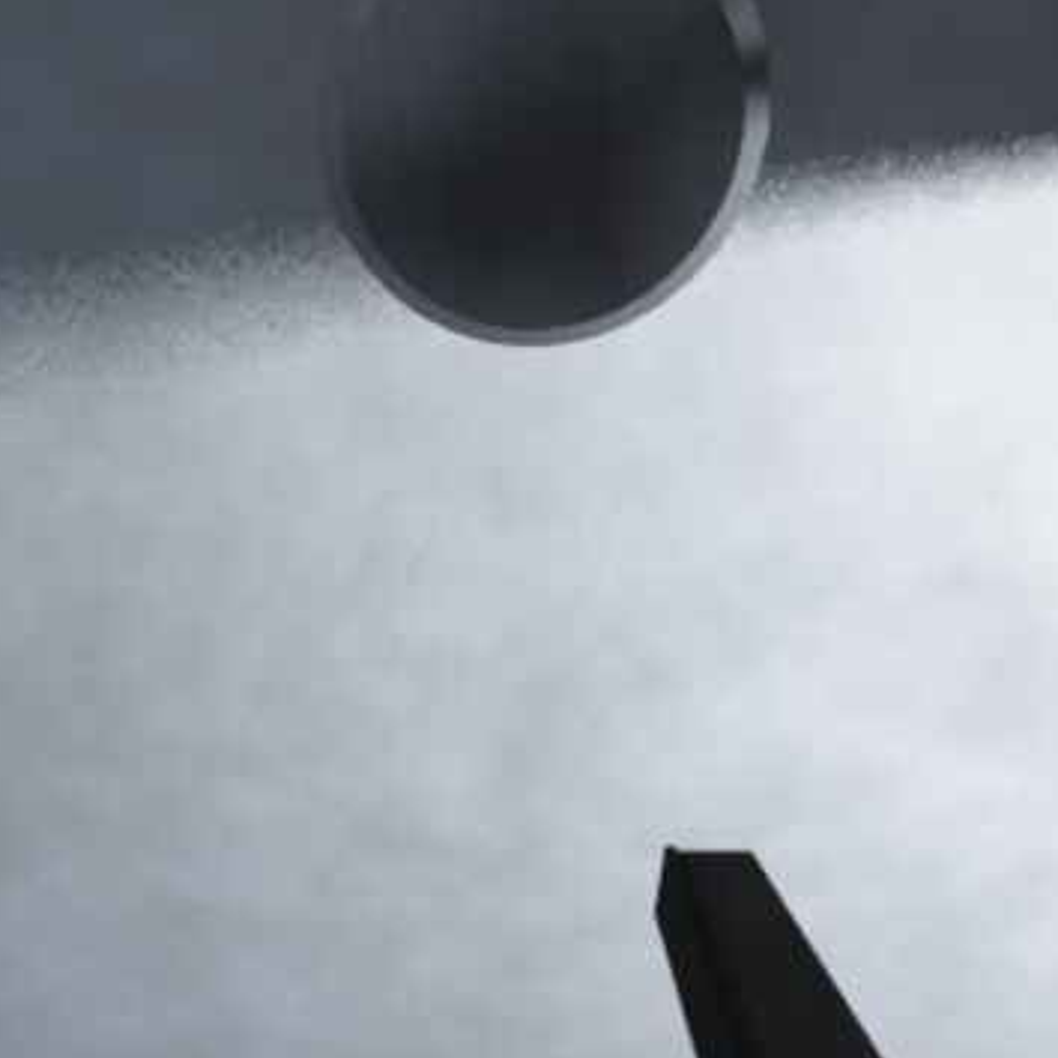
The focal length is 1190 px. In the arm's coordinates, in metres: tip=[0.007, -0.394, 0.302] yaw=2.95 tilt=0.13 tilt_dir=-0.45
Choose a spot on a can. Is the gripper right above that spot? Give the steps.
Can: at (542, 112)
Where the gripper would land: (424, 268)
Gap right in the image: about 0.025 m
Gap up in the image: about 0.055 m
Image right, in the arm's axes = (cos(yaw), sin(yaw)) = (cos(2.95), sin(2.95)) = (-0.982, 0.190)
Image up, in the arm's axes = (-sin(yaw), cos(yaw)) = (-0.190, -0.982)
Move = gap right * image right + gap up * image up = 0.025 * (-0.982, 0.190) + 0.055 * (-0.190, -0.982) = (-0.035, -0.049) m
New position = tip + move = (0.007, -0.394) + (-0.035, -0.049) = (-0.028, -0.443) m
Distance to move = sqrt((-0.035)^2 + (-0.049)^2) = 0.060 m
Lined up (within 0.02 m)? 0.060 >= 0.02, so no
